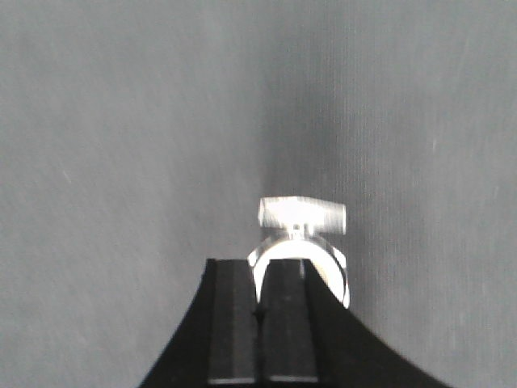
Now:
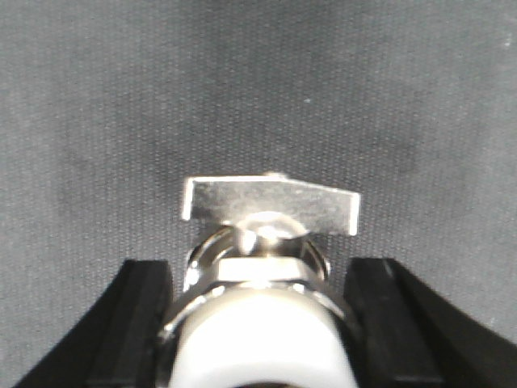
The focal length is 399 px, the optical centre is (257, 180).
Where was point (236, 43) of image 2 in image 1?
[293, 156]
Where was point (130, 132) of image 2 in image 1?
[232, 206]
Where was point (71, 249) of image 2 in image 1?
[190, 278]
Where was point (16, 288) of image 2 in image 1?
[152, 305]
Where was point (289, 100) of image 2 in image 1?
[324, 186]
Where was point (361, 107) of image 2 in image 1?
[366, 189]
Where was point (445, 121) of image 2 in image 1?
[416, 196]
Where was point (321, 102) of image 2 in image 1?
[342, 187]
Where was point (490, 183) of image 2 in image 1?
[450, 233]
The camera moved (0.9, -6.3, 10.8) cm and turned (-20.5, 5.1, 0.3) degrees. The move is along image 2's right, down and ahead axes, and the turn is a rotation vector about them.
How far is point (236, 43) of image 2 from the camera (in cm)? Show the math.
Same point in image 1: (293, 156)
Lens distortion: small
With the camera's turn undone = (293, 156) rotated by (20.5, -5.1, -0.3) degrees = (258, 3)
Disparity in y = 3 − 43 = -40 px
Pixels from centre = 3 − 180 = -177 px
Depth = (focal length × move down − pixels from centre × move ahead) / disparity = (399 × (-6.3) − (-177) × 10.8) / (-40) = (-2513.7 − (-1911.6)) / (-40) = -602.1 / (-40) = 15.1 cm
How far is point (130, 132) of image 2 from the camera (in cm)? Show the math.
Same point in image 1: (232, 206)
Lens distortion: small
With the camera's turn undone = (232, 206) rotated by (20.5, -5.1, -0.3) degrees = (194, 59)
Disparity in y = 59 − 132 = -73 px
Pixels from centre = 59 − 180 = -121 px
Depth = (focal length × move down − pixels from centre × move ahead) / disparity = (399 × (-6.3) − (-121) × 10.8) / (-73) = (-2513.7 − (-1306.8)) / (-73) = -1206.9 / (-73) = 16.5 cm
